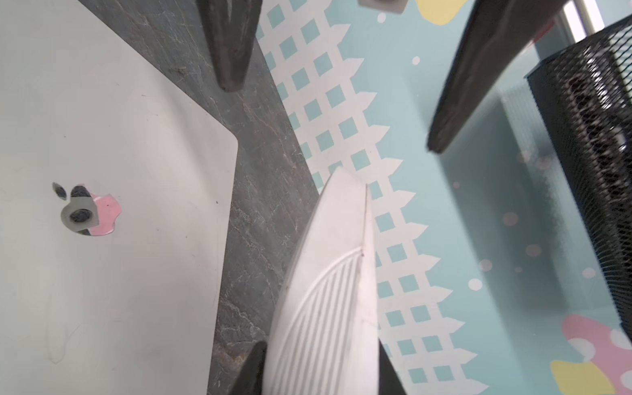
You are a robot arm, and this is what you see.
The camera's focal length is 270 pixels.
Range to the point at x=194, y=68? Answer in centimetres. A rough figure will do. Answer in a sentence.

The point at x=194, y=68 sits 33 cm from the camera.

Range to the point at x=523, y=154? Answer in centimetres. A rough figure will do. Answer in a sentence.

The point at x=523, y=154 sits 45 cm from the camera.

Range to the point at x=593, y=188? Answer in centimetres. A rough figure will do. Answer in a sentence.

The point at x=593, y=188 sits 29 cm from the camera.

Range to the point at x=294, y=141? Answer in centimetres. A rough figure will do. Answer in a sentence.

The point at x=294, y=141 sits 50 cm from the camera.

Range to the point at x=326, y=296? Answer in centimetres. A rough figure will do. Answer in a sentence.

The point at x=326, y=296 sits 7 cm from the camera.

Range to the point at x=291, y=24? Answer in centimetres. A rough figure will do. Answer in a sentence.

The point at x=291, y=24 sits 53 cm from the camera.

